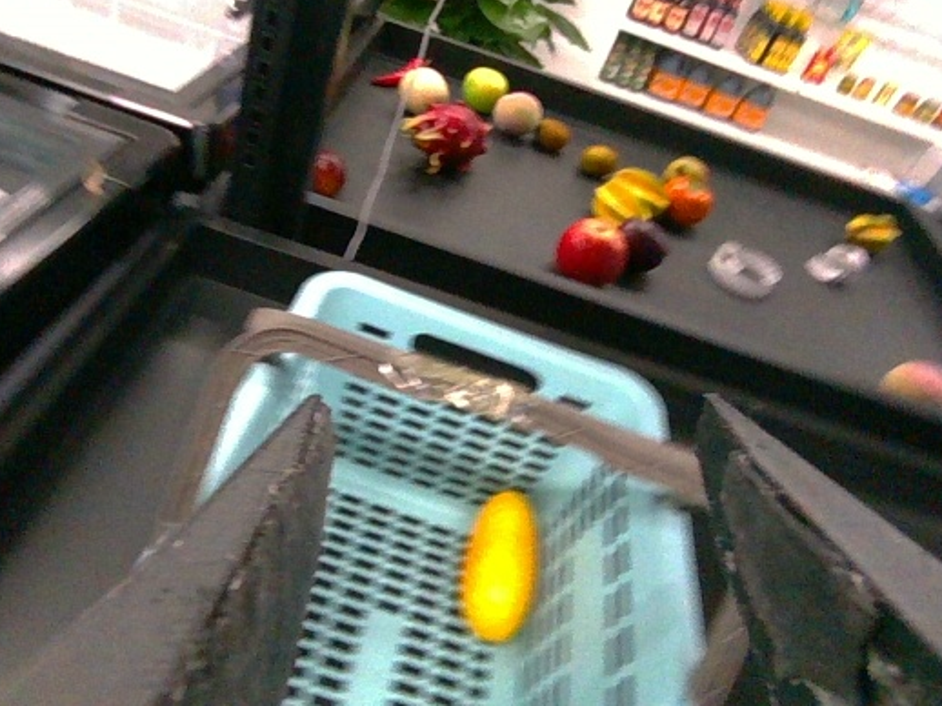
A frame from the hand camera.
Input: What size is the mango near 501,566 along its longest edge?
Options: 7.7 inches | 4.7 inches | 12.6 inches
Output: 4.7 inches
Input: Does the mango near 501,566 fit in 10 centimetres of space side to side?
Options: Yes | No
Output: Yes
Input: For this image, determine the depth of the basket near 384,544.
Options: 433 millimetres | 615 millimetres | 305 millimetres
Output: 615 millimetres
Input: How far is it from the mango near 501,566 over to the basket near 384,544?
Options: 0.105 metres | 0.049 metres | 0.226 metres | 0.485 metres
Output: 0.105 metres
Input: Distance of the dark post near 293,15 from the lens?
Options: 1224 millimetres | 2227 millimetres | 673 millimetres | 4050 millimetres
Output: 673 millimetres
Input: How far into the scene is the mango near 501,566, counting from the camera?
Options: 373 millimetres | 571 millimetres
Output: 571 millimetres
